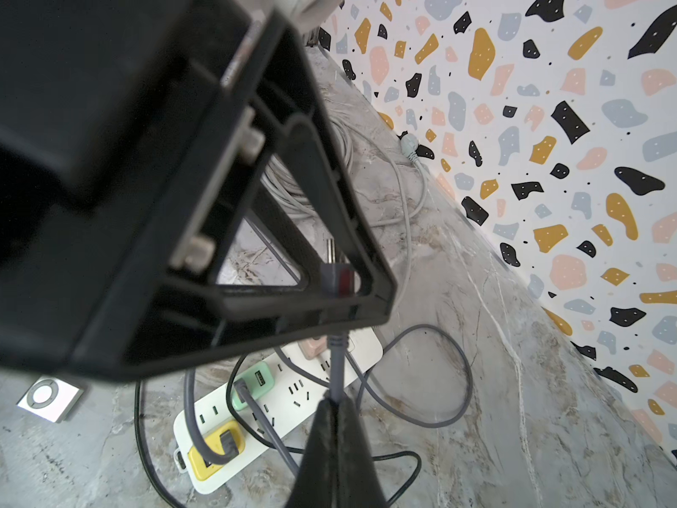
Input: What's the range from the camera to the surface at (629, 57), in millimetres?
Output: 331 millimetres
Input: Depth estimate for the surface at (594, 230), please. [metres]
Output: 0.427 metres
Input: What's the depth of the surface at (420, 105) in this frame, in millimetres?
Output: 546 millimetres
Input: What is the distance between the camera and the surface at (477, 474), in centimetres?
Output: 35.5 centimetres
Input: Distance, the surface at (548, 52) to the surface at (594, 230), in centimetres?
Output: 24.4 centimetres
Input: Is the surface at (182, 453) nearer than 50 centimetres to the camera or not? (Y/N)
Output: Y
